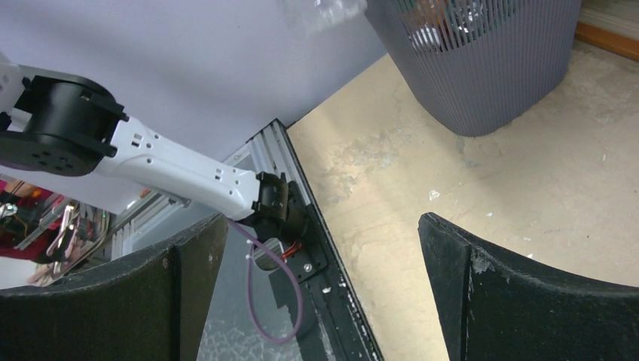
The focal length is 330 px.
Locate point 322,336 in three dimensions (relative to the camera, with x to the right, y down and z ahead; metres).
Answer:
(-0.004, 0.227, 0.485)

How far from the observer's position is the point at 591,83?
451mm

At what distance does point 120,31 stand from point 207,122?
235 mm

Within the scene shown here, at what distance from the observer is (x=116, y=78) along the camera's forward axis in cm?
58.9

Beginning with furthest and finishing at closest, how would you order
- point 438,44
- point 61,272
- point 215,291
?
1. point 61,272
2. point 215,291
3. point 438,44

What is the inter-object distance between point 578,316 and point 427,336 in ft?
1.36

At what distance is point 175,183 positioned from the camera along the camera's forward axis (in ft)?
1.30

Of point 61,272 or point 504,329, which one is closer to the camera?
point 504,329

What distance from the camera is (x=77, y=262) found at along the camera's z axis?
3.367 feet

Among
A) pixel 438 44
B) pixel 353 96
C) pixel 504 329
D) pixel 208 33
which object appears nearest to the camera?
pixel 504 329

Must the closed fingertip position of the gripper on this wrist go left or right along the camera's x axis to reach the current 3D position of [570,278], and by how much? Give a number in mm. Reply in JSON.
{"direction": "right", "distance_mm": 60}

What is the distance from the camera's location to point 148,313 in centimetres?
8.4

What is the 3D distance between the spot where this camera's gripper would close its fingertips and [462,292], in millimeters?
67

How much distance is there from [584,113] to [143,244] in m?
0.94

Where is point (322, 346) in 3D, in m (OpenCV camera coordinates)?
(-0.005, 0.239, 0.480)

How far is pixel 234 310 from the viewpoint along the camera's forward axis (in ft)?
1.94

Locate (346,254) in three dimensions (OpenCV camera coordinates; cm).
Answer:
(3.4, 11.4, 53.3)

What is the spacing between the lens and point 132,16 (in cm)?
52.7

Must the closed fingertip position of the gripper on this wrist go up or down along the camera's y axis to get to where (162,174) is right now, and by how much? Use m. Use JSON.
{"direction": "up", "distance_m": 0.028}

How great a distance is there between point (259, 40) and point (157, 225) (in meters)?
0.53

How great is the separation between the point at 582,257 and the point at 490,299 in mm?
389

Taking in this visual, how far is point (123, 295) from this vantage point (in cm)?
7.4

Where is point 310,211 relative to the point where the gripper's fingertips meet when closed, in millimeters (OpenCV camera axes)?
(-27, 34, 452)

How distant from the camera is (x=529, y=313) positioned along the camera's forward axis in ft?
0.23

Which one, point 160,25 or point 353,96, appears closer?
point 160,25

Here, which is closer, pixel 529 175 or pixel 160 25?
pixel 529 175

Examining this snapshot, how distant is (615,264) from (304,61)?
60.6cm
